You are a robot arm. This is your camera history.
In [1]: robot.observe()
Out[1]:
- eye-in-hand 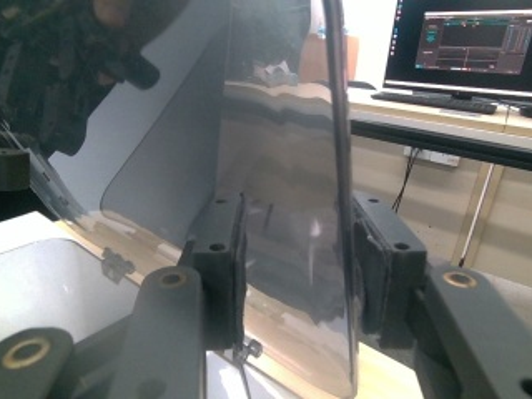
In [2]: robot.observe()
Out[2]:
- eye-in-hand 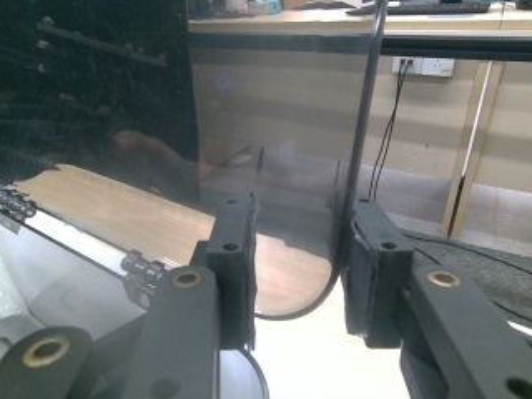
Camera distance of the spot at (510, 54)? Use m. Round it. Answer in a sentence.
The camera is separated from the spot at (510, 54) by 0.7 m.
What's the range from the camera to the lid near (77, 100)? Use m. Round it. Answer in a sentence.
Seen from the camera, the lid near (77, 100) lies at a depth of 0.2 m.
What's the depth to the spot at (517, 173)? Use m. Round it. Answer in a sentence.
The distance between the camera and the spot at (517, 173) comes out to 1.1 m.
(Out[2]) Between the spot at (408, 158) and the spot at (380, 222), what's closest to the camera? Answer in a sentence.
For the spot at (408, 158) versus the spot at (380, 222), closer to the camera is the spot at (380, 222).
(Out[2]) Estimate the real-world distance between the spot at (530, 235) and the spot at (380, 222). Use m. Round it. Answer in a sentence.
The spot at (530, 235) and the spot at (380, 222) sit about 1.6 m from each other.
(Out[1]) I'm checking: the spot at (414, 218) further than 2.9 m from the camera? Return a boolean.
False
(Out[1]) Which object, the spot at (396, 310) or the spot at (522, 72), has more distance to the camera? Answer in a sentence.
Between the spot at (396, 310) and the spot at (522, 72), the greater distance from the camera belongs to the spot at (522, 72).
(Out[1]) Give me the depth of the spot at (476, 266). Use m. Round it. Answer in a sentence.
The range from the camera to the spot at (476, 266) is 1.2 m.
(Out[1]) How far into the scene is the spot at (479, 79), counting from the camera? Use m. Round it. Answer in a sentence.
The spot at (479, 79) has a depth from the camera of 1.3 m.
